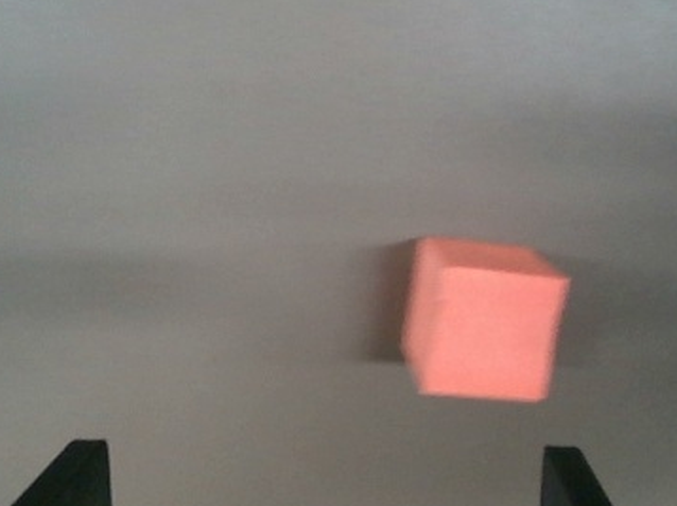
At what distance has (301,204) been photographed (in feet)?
1.23

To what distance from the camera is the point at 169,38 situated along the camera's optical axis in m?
0.35

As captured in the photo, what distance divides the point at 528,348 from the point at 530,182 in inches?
3.52

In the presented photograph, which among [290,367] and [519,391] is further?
[290,367]

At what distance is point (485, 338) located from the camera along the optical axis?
0.34 meters

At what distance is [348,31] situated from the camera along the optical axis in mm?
352

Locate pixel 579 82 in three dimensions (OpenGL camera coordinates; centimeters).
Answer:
(12.3, 8.8, -36.5)

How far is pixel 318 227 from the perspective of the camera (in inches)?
14.86

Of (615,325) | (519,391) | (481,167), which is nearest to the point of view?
(519,391)

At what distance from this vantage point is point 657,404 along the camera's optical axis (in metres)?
0.42

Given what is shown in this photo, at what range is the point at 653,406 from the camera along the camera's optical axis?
0.42 meters

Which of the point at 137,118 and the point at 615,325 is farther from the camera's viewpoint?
the point at 615,325

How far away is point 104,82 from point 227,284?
0.383 feet

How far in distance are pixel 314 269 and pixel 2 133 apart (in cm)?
16.6

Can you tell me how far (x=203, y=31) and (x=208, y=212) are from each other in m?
0.09

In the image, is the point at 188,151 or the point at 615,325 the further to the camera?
the point at 615,325

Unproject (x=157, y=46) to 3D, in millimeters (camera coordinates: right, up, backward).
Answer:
(-86, 99, -349)

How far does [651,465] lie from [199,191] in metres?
0.30

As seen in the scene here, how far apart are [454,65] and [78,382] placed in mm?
254

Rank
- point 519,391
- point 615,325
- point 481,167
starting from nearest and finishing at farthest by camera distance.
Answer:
point 519,391
point 481,167
point 615,325

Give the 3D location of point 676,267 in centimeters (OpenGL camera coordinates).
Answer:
(18.6, -0.8, -39.6)

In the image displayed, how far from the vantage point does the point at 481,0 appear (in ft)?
1.15

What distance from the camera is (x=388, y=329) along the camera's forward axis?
0.40 m
